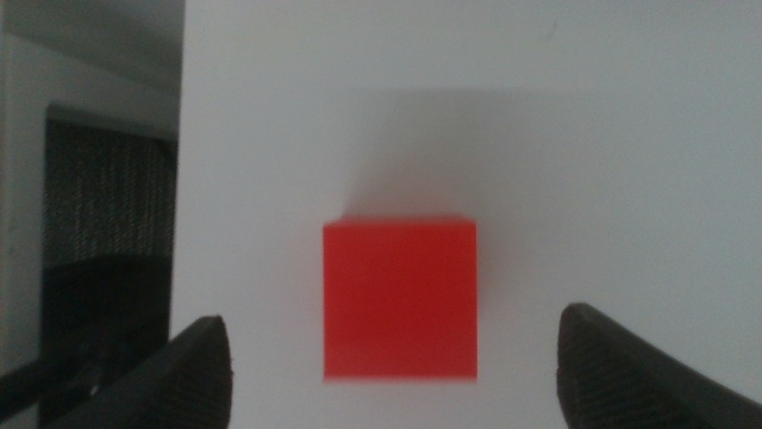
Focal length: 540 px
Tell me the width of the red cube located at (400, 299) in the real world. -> 1.9 inches
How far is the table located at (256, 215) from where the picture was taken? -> 9.2 inches
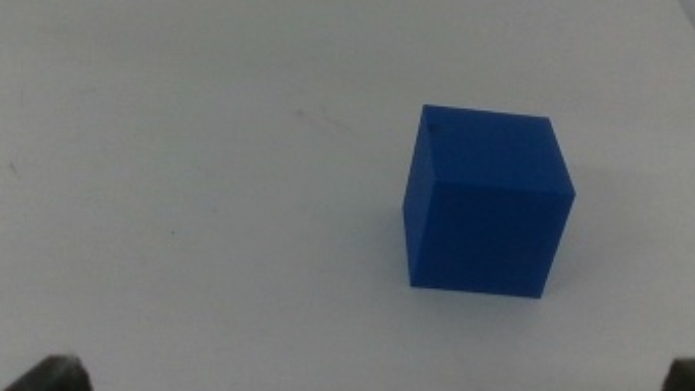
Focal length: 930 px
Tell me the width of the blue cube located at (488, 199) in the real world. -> 2.6 inches
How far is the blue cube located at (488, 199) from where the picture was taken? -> 13.0 inches
